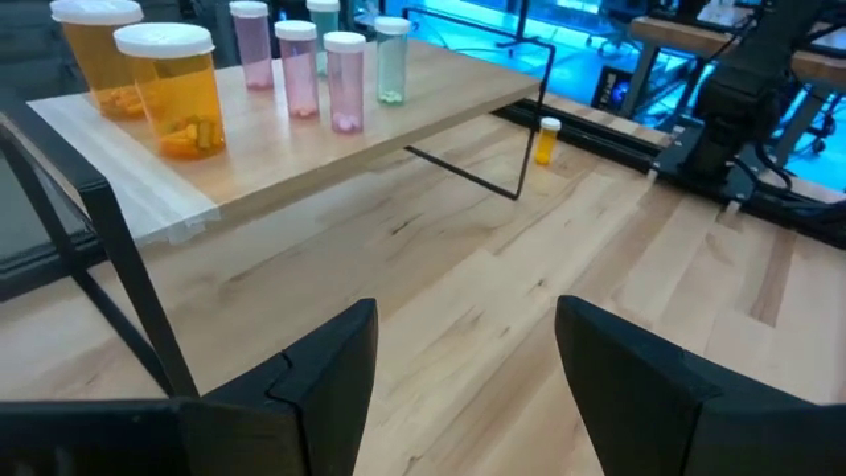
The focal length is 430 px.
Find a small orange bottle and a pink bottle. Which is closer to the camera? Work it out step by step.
Small orange bottle: at (550, 124), depth ≈ 57.7 cm
Pink bottle: at (345, 44), depth ≈ 26.4 cm
Comparison: 26.4 < 57.7
Closer: pink bottle
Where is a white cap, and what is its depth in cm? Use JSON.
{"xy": [146, 40], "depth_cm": 21.5}
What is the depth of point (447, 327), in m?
0.36
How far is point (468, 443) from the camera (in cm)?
28.4
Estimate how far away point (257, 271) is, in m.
0.39
